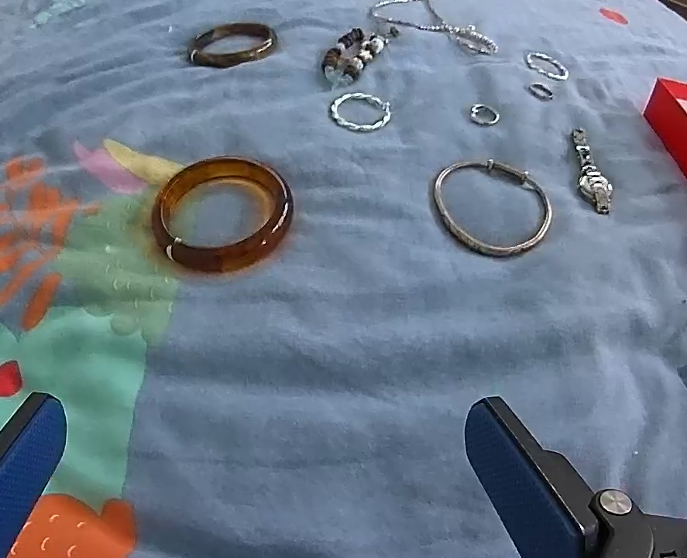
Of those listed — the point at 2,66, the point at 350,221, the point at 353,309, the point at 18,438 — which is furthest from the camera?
the point at 2,66

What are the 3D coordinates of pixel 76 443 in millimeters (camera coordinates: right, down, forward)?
(-112, 73, 174)

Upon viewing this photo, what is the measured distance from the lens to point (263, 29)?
36.8 cm

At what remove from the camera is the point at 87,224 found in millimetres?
241

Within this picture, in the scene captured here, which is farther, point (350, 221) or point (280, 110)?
point (280, 110)

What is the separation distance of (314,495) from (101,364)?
11.1 cm

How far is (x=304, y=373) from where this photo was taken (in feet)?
0.648

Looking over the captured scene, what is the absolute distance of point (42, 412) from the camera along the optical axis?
0.287ft

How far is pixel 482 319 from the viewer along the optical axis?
0.219m

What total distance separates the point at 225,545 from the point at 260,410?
0.187 ft

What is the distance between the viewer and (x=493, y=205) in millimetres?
264

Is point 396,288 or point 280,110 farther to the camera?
point 280,110

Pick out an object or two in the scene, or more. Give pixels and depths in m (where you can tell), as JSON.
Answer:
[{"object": "watch", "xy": [590, 172], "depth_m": 0.279}, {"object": "amber bangle", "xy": [223, 213]}, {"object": "dark bangle", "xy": [233, 44]}, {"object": "bead bracelet", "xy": [351, 54]}, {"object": "silver bangle", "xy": [491, 210]}, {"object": "chain necklace", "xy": [433, 23]}]

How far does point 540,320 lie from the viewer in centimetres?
21.8

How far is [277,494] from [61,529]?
8.9 centimetres

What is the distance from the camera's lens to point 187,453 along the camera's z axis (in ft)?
0.569

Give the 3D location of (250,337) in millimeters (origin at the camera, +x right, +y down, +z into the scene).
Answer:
(-41, 26, 206)

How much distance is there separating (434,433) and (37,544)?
16.6cm
